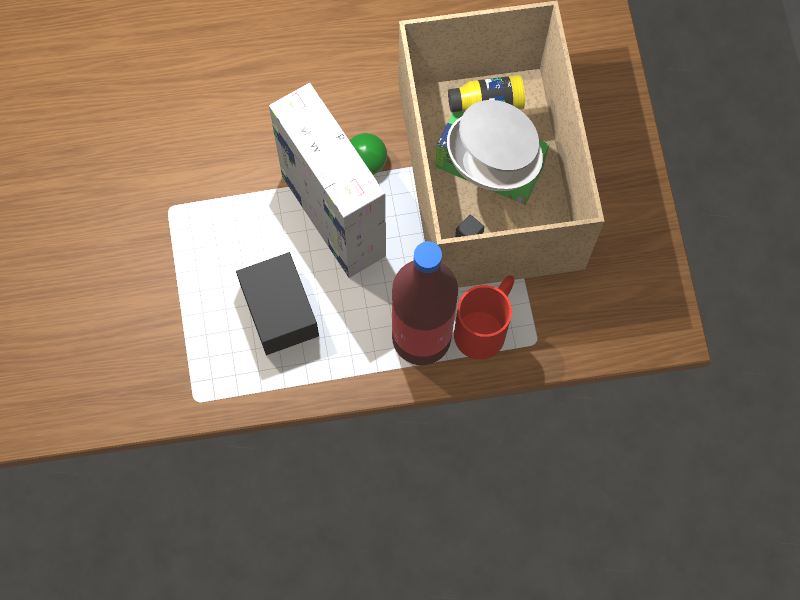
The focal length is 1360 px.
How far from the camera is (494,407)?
2388 millimetres

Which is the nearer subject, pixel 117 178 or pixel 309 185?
pixel 309 185

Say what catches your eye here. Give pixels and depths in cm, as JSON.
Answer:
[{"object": "ball", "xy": [370, 151], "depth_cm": 176.0}, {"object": "bottle", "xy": [488, 91], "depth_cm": 172.3}]

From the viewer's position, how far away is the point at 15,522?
231.9 centimetres

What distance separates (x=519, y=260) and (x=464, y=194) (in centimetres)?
15.1

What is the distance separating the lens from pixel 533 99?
1.843 m

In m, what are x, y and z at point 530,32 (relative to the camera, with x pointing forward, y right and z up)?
(1.757, 0.169, 0.346)

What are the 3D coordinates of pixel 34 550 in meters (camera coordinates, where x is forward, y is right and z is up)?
(2.304, -0.619, -0.424)

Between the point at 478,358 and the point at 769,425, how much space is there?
867 millimetres

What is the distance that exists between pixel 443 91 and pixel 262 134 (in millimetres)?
252

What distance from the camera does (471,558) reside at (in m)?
2.305

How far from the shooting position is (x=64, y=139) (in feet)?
5.982

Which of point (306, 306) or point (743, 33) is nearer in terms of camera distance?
point (306, 306)

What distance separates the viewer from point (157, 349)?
5.681 feet

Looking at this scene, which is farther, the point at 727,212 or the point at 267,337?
the point at 727,212

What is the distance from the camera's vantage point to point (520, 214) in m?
1.790

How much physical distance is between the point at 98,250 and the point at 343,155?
1.280ft

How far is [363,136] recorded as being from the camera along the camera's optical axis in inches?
69.67
